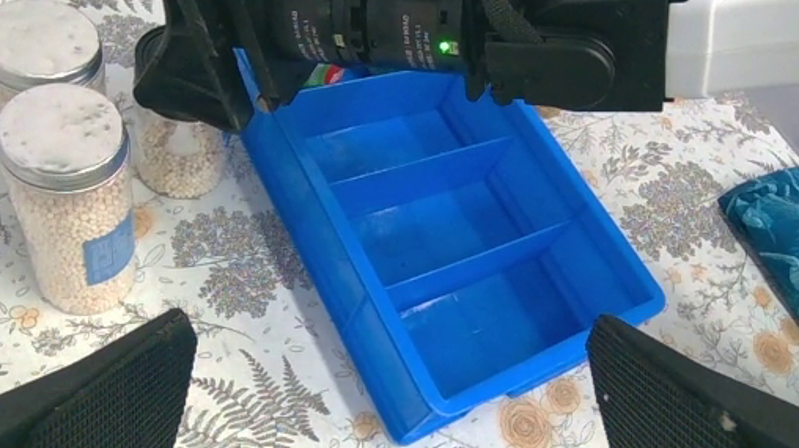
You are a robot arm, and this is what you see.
How far is the blue tray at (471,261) from my fingertips (m)? Number only.
Answer:
0.321
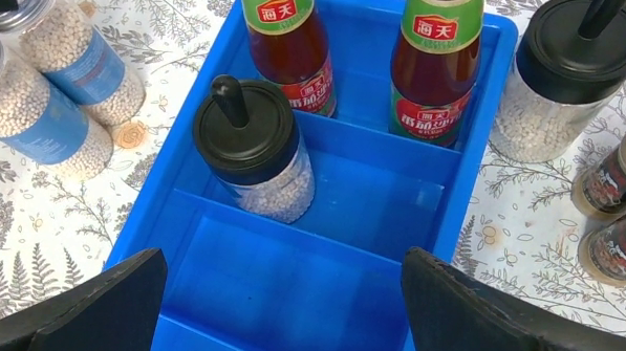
How far is the black cap at (583,49) from my fingertips (m)? Number only.
Answer:
0.220
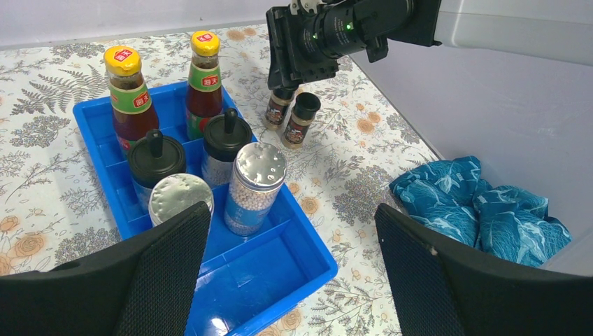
How far is the small black-capped jar at (157,153) from my fingertips (m)? Number only.
Answer:
0.239
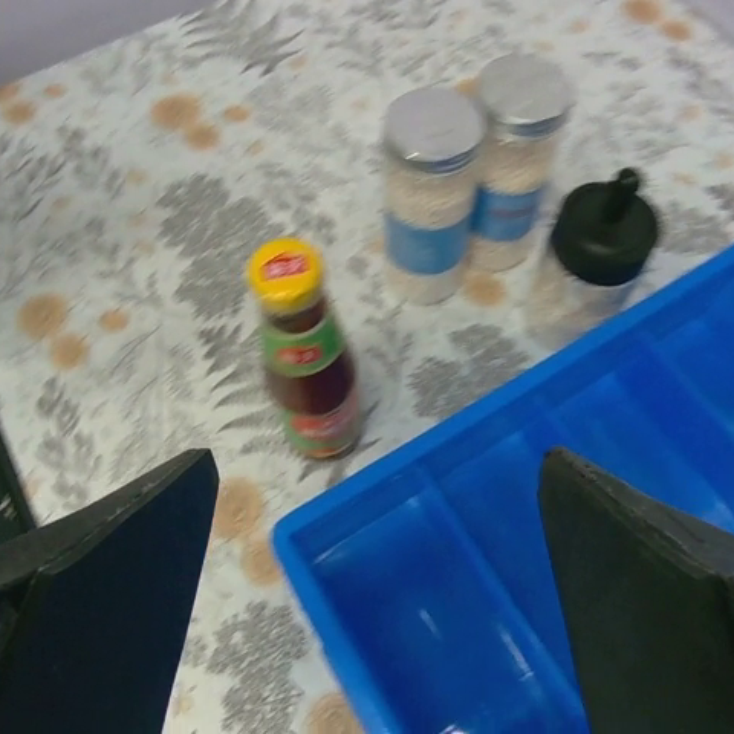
How far is the black cap at (607,222) from my fingertips (m)? Number only.
Answer:
0.290
